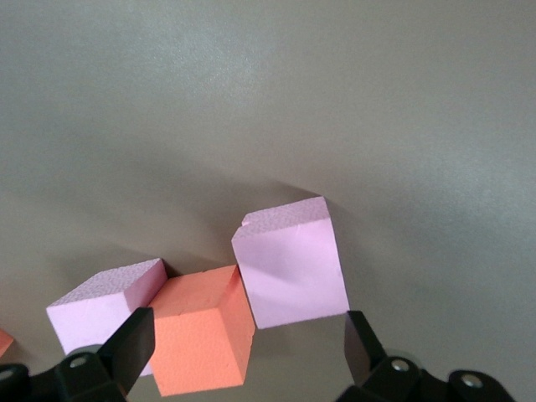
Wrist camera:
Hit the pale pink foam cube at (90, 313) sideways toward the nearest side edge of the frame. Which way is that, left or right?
left

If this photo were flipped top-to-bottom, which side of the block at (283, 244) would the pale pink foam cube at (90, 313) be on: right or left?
left

